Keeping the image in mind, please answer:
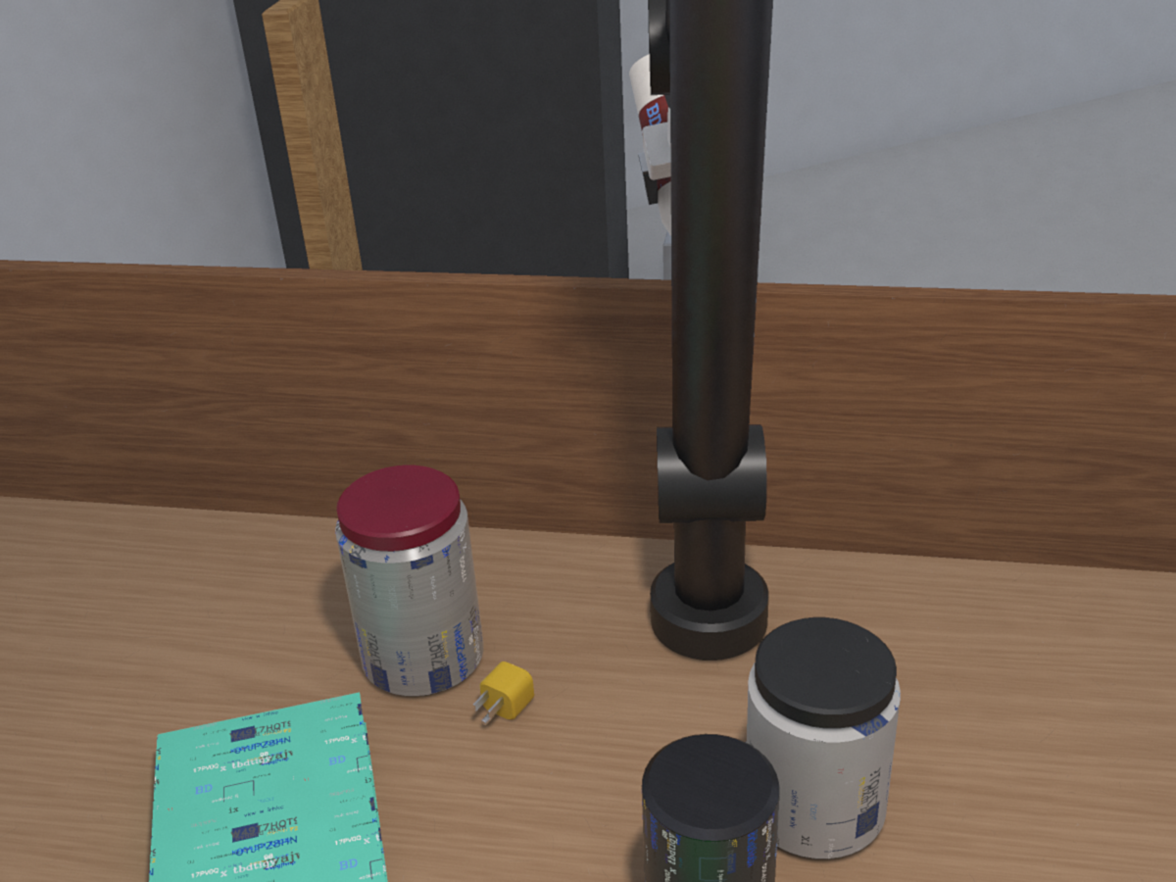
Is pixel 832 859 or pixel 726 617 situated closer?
pixel 832 859

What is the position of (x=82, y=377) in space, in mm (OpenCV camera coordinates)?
(-506, -63, 1251)

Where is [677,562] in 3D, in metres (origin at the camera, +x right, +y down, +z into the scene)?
(0.064, 0.087, 0.893)

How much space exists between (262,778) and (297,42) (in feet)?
4.694

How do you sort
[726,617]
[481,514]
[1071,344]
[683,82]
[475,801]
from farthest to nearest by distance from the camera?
[481,514], [1071,344], [726,617], [475,801], [683,82]

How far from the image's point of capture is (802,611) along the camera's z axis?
3.098ft

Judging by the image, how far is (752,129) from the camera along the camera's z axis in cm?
64.2

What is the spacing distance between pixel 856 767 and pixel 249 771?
38.0 centimetres

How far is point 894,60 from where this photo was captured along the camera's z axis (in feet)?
12.809

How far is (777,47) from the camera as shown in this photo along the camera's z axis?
3698 mm

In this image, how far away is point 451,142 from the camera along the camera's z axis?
9.131 ft

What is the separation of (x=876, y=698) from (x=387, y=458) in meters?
0.667

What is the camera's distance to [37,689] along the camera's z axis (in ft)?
2.997

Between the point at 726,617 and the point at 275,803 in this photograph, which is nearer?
the point at 275,803

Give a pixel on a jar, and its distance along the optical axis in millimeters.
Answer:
[825,731], 696 millimeters

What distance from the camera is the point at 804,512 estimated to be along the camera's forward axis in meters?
1.193

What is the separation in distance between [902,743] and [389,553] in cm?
36.2

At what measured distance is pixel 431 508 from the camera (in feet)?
2.722
